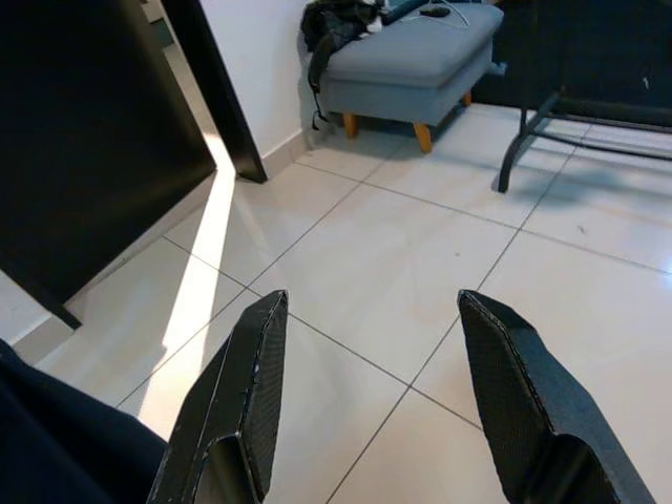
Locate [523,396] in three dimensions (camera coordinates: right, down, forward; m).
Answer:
(0.032, 0.025, 0.072)

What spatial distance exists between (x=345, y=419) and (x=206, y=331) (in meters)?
0.44

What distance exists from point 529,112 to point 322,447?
1.27 m

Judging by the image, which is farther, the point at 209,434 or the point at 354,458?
the point at 354,458

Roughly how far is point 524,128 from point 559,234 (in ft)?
1.05

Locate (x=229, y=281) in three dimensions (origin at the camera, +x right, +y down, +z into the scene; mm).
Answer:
(-298, 97, 1194)

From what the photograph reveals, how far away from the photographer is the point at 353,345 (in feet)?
3.14

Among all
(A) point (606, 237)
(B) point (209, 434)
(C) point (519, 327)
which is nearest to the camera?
(B) point (209, 434)

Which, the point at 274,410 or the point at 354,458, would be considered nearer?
the point at 274,410

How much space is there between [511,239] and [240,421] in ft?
3.59

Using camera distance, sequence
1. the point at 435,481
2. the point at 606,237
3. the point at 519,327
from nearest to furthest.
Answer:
the point at 519,327 < the point at 435,481 < the point at 606,237

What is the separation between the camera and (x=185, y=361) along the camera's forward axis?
1.03 metres

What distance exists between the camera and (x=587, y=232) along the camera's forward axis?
1027 mm

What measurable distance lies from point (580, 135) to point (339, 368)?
104.0cm

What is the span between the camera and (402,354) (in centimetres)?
91.6

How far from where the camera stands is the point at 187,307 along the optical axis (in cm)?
116.4

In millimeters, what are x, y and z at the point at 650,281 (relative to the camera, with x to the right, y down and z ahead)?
(669, 73, 897)

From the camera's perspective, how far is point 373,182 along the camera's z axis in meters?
1.37

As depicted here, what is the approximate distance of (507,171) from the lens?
116.6cm

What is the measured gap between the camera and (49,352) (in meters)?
1.18

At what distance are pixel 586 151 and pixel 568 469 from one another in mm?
1415

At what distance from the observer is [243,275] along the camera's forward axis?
1.20 metres

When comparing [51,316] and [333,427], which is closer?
[333,427]
